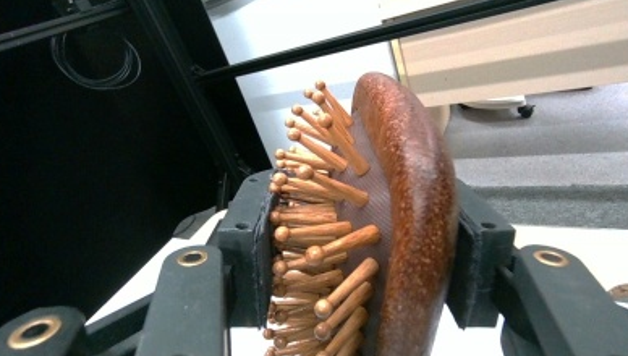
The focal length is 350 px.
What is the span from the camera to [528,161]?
139.2 cm

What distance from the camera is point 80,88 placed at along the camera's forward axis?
47.15 inches

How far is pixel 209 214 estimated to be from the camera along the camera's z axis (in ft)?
5.150

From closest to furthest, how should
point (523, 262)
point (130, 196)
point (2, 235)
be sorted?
point (523, 262)
point (2, 235)
point (130, 196)

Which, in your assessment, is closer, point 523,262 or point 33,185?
point 523,262

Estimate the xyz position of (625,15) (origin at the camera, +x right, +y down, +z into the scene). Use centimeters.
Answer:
(84.8, -44.3, 94.0)

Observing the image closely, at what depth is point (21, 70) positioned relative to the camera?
1069mm

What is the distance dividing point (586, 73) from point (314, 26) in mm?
901

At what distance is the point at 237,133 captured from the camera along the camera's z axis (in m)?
1.501

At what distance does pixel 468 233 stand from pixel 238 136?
1.487 m

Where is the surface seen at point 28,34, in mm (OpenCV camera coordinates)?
(-823, -413, 1014)

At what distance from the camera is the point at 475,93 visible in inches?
48.83

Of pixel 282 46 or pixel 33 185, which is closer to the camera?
pixel 33 185

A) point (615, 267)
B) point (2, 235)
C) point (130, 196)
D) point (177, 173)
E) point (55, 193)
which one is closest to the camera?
point (615, 267)

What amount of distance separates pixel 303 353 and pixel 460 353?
0.718 ft

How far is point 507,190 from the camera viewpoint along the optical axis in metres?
1.300

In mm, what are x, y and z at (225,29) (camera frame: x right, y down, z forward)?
(-372, -626, 1481)

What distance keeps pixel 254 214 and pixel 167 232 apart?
4.979 feet

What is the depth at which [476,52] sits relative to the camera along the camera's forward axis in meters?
1.154

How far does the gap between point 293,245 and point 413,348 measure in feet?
0.121

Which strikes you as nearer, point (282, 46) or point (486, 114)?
point (282, 46)

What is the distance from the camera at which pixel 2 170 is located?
1.027 m

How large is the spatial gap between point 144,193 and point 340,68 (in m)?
0.908
